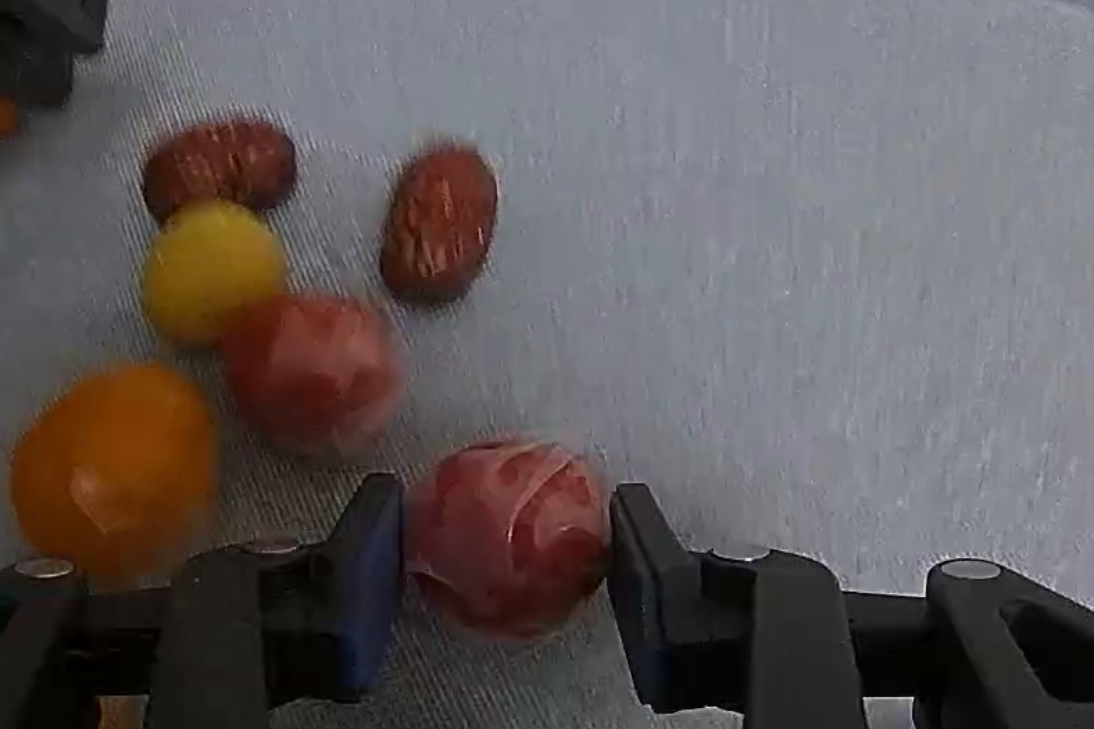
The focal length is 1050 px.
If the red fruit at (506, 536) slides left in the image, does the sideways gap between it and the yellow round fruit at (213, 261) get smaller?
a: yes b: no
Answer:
a
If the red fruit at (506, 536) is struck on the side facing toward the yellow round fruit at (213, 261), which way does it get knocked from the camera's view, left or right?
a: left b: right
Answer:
b
